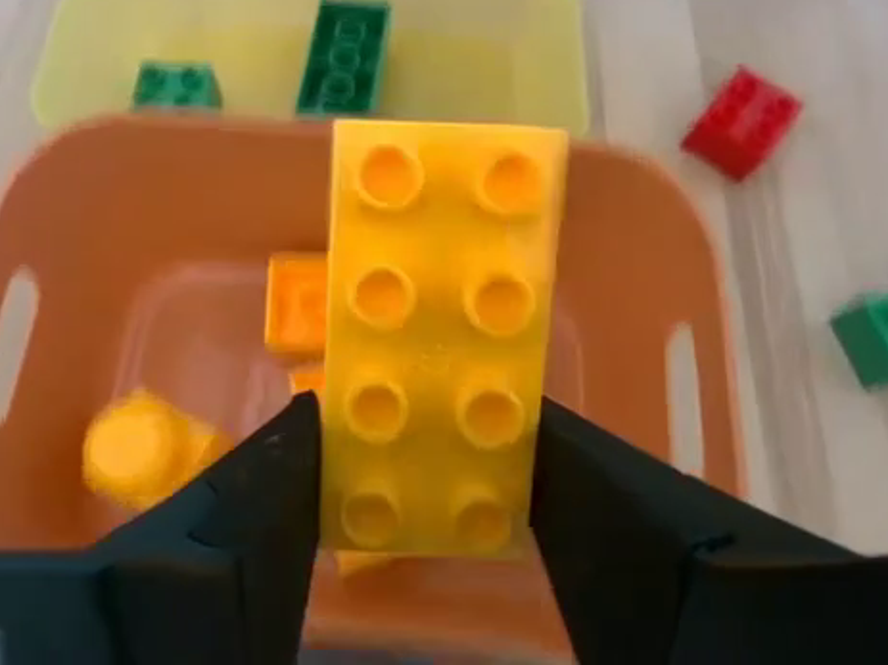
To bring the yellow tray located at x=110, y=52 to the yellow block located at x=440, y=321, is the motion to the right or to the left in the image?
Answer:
right
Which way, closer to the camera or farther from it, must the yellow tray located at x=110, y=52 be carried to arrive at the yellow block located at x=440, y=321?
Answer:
closer
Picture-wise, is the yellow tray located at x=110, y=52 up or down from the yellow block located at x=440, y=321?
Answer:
up
